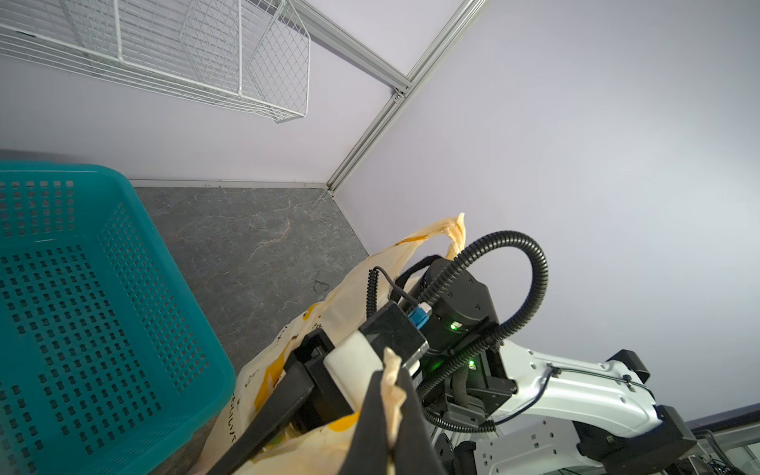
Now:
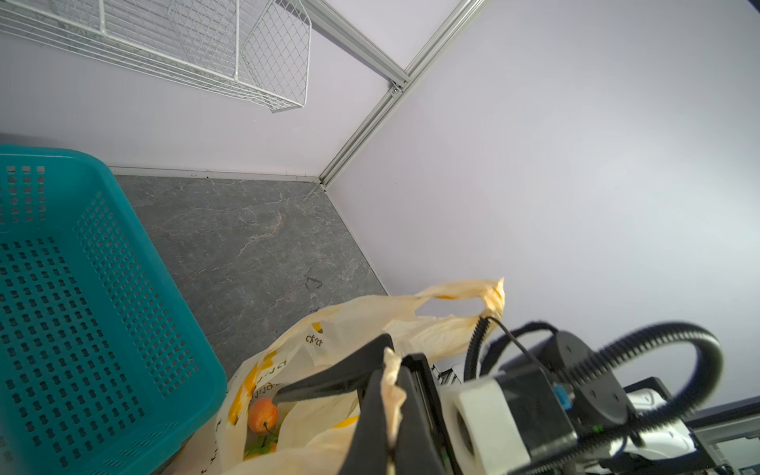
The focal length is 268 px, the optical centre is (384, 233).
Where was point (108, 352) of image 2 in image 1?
[128, 350]
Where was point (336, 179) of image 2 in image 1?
[343, 184]
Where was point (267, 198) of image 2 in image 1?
[276, 205]
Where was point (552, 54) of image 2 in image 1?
[552, 53]
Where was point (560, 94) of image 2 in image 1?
[561, 92]
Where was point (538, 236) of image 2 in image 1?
[544, 235]
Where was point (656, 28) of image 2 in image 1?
[657, 21]
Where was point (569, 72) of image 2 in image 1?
[569, 70]
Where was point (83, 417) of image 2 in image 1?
[106, 409]
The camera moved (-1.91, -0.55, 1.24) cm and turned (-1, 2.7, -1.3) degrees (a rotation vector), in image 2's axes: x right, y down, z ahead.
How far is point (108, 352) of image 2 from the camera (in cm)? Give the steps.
In image 1: (128, 350)
Lens distortion: small, but non-square pixels can throw off triangulation
Depth by eye ≈ 33.1 cm
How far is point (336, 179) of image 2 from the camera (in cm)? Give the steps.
In image 1: (343, 184)
Lens distortion: small
Corrected for the turn = (343, 184) rotated by (1, -2.7, 1.3) degrees = (331, 178)
Shift in x = 331 - 336 = -5 px, too small to triangulate
Depth by eye ≈ 93.1 cm
